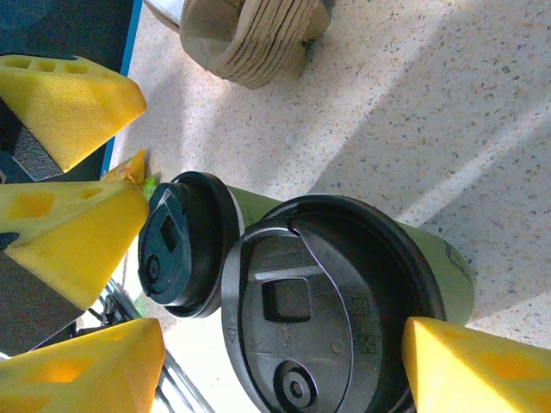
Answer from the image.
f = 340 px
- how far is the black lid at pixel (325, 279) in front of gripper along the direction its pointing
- 0.018 metres
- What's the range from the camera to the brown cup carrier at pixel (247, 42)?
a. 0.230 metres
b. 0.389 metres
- a
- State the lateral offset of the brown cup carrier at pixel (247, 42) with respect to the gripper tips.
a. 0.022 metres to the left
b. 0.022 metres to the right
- a
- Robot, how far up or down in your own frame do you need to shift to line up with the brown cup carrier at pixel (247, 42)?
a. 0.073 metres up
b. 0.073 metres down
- a
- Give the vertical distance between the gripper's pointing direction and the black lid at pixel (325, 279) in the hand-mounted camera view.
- 0.005 metres up
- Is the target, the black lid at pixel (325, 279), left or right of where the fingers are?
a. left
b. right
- b
